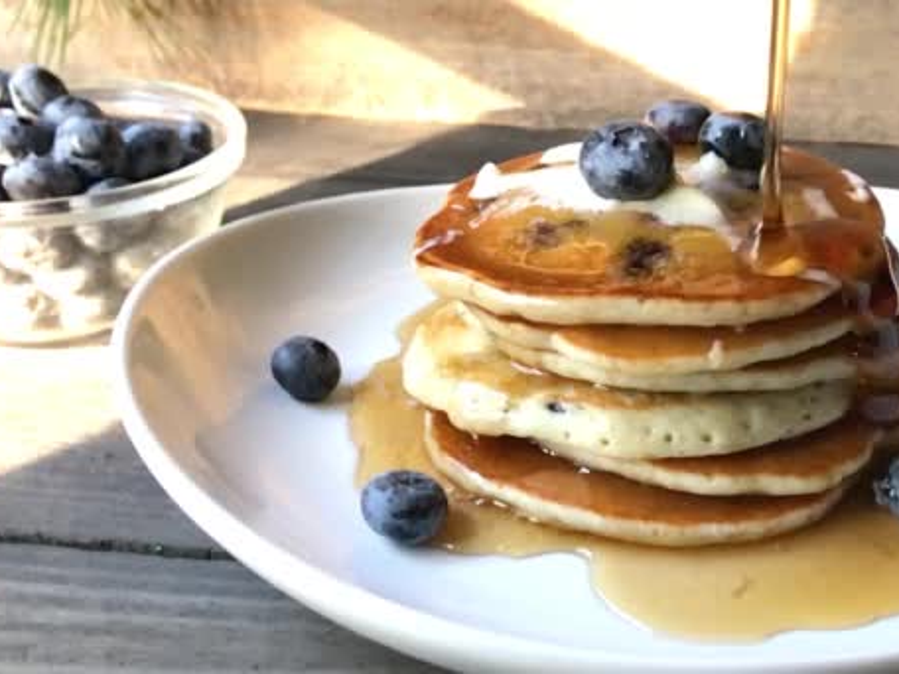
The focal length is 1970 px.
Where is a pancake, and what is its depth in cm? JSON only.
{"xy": [635, 247], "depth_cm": 34.3}
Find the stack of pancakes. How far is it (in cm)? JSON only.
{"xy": [657, 351], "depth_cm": 33.1}
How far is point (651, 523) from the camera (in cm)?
33.1
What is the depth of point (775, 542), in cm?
33.3
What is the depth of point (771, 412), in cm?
34.2
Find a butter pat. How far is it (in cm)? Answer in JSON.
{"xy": [584, 200], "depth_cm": 35.8}
